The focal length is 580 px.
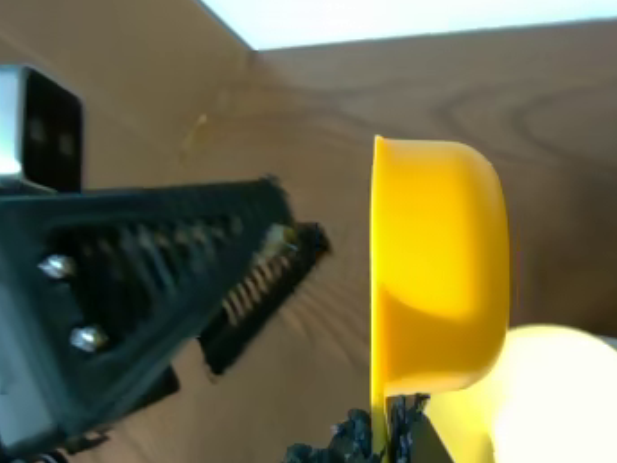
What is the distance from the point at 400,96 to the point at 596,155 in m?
0.26

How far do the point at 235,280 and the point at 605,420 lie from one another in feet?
0.64

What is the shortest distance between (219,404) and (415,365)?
491 millimetres

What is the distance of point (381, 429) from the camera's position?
0.291 feet

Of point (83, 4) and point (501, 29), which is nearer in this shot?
point (501, 29)

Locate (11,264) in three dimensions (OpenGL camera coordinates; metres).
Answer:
(-0.075, -0.009, -0.156)

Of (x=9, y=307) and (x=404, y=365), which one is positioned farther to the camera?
(x=9, y=307)

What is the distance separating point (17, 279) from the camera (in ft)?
0.51

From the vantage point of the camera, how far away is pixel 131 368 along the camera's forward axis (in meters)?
0.15

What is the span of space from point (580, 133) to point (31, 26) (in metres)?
0.73

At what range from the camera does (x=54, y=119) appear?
0.23 meters

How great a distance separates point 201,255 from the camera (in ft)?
0.54

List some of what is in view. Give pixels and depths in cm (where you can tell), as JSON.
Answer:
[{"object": "scoop", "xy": [436, 268]}, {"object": "bowl", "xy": [580, 449], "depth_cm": 26.3}]

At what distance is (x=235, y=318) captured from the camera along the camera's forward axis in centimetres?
25.8

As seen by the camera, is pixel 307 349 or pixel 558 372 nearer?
pixel 558 372

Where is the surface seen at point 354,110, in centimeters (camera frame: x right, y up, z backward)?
(5.4, 13.7, -66.8)

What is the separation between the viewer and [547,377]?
278 mm

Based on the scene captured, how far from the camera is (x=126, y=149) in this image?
36.03 inches
